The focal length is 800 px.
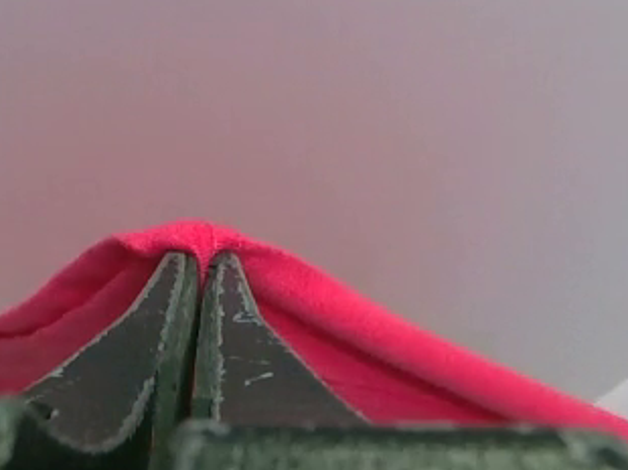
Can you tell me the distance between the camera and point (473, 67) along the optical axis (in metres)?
0.470

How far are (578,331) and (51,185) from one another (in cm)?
53.8

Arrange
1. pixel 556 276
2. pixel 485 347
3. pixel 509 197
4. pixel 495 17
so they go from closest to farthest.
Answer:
pixel 495 17 < pixel 509 197 < pixel 556 276 < pixel 485 347

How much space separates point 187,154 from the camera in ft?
1.455

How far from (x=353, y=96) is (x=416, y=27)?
0.052 metres

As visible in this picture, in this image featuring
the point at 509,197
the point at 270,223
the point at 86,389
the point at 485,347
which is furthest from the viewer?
the point at 485,347

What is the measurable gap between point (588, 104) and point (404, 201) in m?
0.135

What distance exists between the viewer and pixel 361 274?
1.927ft

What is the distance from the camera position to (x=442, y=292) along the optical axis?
25.38 inches

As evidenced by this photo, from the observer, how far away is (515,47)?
0.469 m

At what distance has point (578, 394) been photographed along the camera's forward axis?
88.8 centimetres

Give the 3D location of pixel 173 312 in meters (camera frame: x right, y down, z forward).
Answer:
(-0.020, 0.011, 0.110)

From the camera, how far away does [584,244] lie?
0.662 metres

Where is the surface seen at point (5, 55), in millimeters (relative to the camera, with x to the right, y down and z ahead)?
(-145, -84, 356)

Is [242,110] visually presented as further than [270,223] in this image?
No

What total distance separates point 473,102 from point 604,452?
18.62 inches

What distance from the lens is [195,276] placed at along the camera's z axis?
132 mm

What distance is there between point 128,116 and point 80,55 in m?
0.047

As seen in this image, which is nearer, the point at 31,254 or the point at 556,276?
the point at 31,254

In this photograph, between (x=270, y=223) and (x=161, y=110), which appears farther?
(x=270, y=223)

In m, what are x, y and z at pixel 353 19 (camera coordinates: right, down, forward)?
(0.020, -0.113, 0.413)

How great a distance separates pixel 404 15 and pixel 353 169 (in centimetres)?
11.2

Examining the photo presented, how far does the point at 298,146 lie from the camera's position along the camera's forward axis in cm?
46.9
